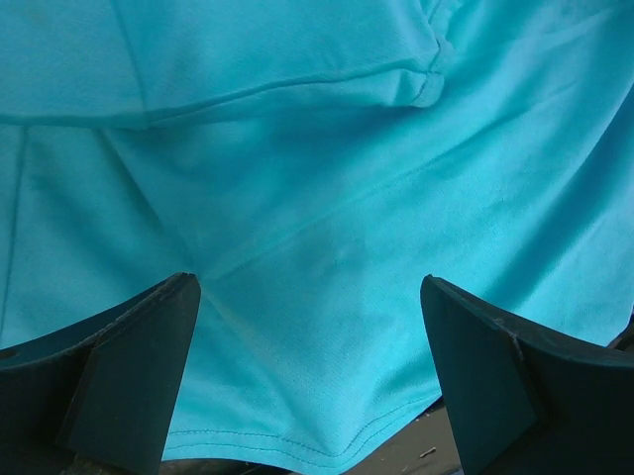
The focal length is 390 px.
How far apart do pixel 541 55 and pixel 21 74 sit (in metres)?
0.245

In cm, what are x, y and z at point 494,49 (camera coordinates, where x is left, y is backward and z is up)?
(-9.4, -20.4, 10.1)

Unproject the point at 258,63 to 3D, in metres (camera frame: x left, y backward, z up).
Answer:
(0.021, -0.136, 0.062)

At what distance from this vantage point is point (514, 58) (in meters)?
0.211

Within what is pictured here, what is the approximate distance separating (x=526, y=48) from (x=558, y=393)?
210 mm

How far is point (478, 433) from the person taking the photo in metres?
0.100

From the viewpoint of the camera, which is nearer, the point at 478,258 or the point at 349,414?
the point at 349,414

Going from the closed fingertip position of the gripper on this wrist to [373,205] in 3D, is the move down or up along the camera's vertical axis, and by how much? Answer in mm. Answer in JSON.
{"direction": "up", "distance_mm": 36}

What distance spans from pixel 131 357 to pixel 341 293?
0.121m

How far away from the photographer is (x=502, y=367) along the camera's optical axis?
87 mm

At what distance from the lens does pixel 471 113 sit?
0.678ft

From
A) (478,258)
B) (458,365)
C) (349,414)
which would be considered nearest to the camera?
(458,365)

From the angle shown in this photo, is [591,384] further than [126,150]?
No

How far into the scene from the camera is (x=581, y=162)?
9.47 inches

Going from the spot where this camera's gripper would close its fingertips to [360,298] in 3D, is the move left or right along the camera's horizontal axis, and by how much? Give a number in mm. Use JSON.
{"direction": "right", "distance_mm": 26}

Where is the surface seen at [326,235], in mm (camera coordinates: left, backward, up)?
(-4, -189, 2)

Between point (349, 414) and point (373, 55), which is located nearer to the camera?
point (373, 55)

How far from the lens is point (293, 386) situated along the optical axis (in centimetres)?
19.8

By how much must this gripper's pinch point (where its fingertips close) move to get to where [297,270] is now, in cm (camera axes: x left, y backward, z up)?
(0.6, -3.7, 0.3)

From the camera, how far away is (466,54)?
19.9cm

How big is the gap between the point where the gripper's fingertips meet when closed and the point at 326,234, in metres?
0.046

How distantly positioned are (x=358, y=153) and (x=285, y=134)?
3.7cm

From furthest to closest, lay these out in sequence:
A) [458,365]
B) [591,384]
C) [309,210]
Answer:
[309,210] > [458,365] > [591,384]

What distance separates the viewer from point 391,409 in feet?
0.759

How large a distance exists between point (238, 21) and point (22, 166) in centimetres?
9.4

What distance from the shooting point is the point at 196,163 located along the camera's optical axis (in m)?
0.152

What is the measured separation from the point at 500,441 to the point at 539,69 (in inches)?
8.39
